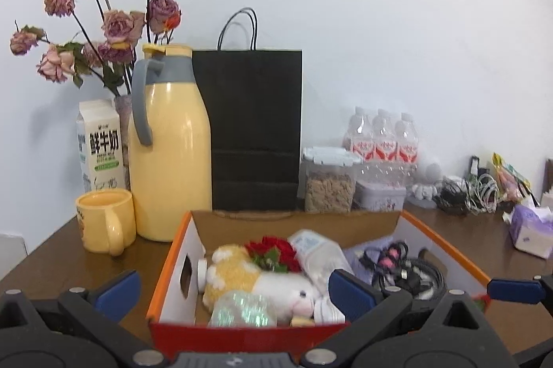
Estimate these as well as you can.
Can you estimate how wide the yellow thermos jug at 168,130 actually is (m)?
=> 0.132 metres
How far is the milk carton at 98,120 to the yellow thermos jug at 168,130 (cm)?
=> 18.1 centimetres
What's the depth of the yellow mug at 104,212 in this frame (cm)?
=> 40.2 centimetres
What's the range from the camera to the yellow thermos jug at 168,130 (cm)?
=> 42.2 centimetres
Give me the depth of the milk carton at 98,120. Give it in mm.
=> 497 millimetres
